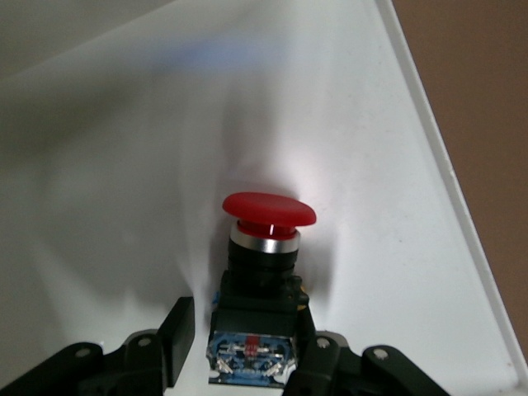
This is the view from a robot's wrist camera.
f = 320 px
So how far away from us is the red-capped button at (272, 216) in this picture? 128 millimeters
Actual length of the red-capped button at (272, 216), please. 38 millimeters
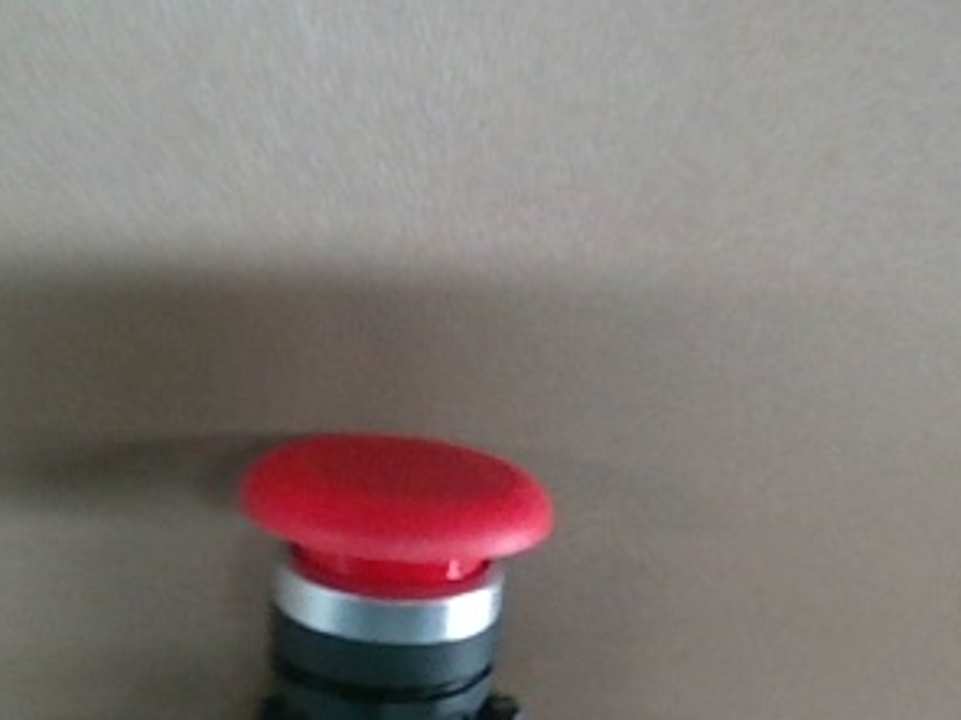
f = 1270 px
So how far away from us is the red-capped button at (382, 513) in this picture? 153 millimeters
